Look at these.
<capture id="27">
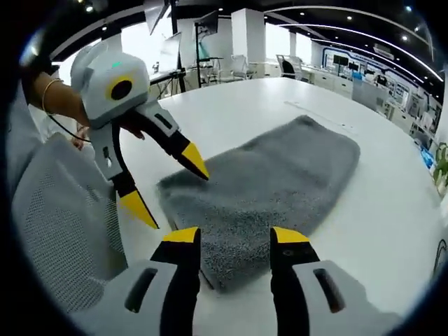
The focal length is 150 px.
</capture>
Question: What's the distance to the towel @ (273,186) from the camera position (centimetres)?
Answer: 20.3 cm.

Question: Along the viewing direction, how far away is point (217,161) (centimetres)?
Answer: 24.9 cm.

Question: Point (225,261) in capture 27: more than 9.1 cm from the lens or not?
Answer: Yes.

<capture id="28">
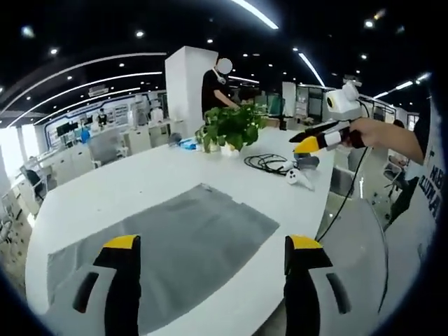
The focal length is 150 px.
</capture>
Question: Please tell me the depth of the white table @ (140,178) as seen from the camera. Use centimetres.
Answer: 65.3 cm.

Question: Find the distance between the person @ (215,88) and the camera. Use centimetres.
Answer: 158.6 cm.

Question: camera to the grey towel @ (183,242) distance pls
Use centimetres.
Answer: 33.2 cm.

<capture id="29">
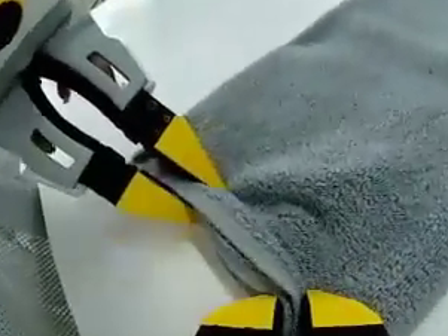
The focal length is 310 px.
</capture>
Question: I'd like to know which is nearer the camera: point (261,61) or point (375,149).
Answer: Point (375,149).

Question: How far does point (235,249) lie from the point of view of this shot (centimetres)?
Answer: 14.0 cm.

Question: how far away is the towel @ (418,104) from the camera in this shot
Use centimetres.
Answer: 14.6 cm.

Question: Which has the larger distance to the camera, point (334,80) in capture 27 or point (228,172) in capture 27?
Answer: Point (334,80) in capture 27.

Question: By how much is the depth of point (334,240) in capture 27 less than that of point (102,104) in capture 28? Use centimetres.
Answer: 415.6 cm.

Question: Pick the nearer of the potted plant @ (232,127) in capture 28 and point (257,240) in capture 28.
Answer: Point (257,240) in capture 28.

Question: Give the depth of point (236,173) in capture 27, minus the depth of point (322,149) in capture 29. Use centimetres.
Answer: 7.3 cm.

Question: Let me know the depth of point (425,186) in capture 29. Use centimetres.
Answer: 12.1 cm.

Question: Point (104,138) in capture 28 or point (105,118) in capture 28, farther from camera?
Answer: Point (105,118) in capture 28.

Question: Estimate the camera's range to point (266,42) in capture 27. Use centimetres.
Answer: 373.2 cm.

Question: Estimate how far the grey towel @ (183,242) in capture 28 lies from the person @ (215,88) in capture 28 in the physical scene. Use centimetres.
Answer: 171.4 cm.

